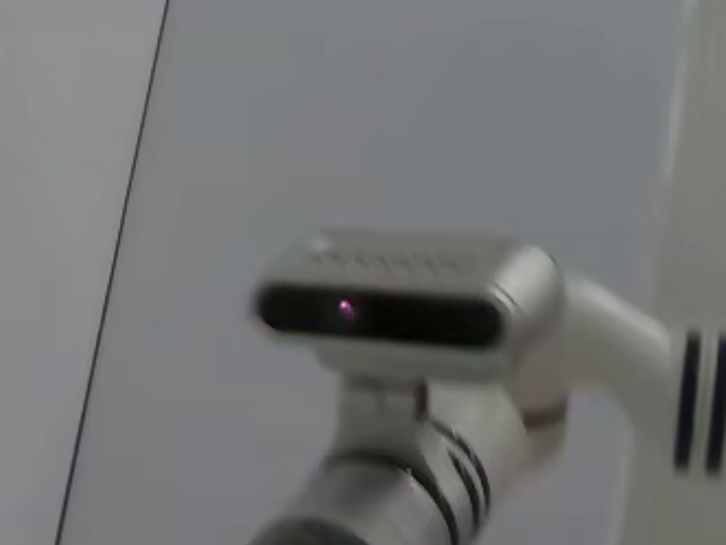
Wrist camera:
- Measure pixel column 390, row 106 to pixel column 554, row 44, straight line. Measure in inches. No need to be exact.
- 5 inches
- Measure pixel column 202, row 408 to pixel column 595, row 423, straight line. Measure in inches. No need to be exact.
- 11 inches
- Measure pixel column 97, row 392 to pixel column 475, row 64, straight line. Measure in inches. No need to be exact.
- 14 inches
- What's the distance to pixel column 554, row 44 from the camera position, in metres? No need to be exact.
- 0.96 metres
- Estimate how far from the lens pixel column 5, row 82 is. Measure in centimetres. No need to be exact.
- 81 centimetres
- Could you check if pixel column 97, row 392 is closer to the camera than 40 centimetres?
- no
